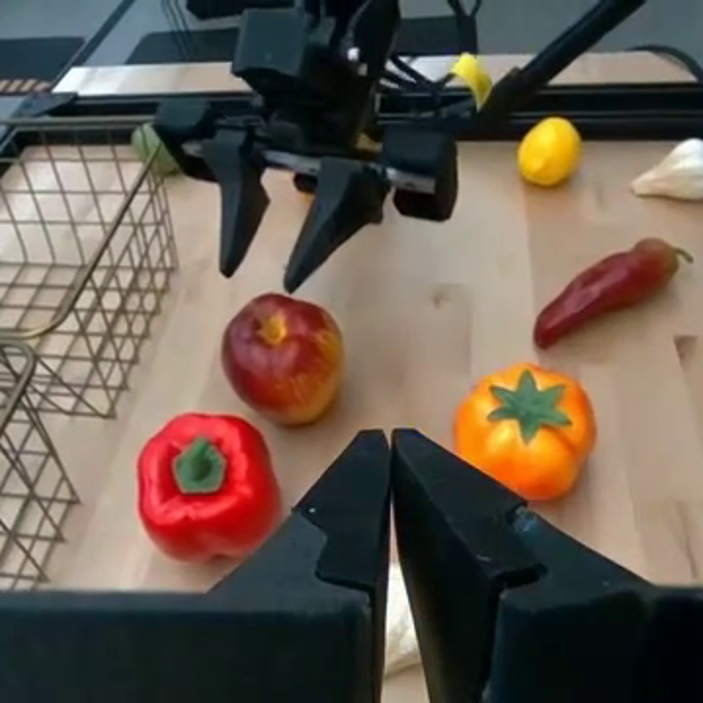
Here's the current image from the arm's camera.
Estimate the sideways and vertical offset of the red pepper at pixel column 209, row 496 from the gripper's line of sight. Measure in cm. 7.0 centimeters left, 12.3 centimeters down
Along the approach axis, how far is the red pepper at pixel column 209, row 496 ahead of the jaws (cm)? ~18.3 centimeters
